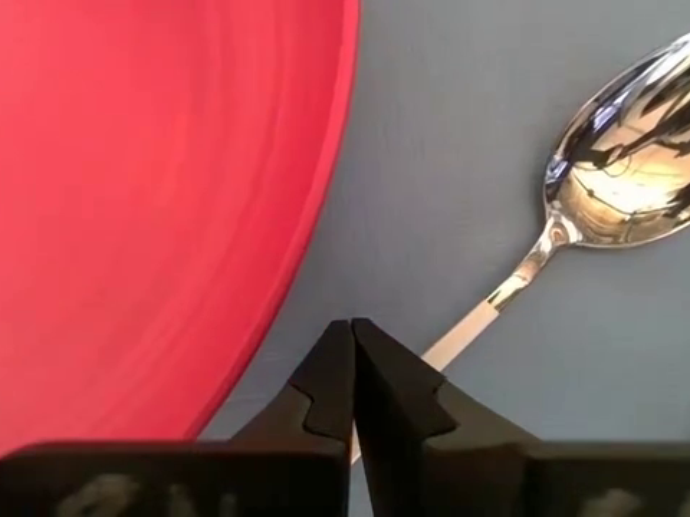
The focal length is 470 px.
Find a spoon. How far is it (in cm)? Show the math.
Position in the image: (664, 144)
Edge pixels: (562, 135), (635, 244)
Apparent span = √((635 − 562)² + (244 − 135)²) = 131 px
True span ≈ 3.0 cm
Distance from the camera = focal length × true span / apparent span = 470 × 3.0 / 131 = 10.8 cm
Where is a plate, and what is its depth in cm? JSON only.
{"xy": [97, 137], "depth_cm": 13.1}
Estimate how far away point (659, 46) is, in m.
0.106
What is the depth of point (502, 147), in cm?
10.9
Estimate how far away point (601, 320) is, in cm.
10.5
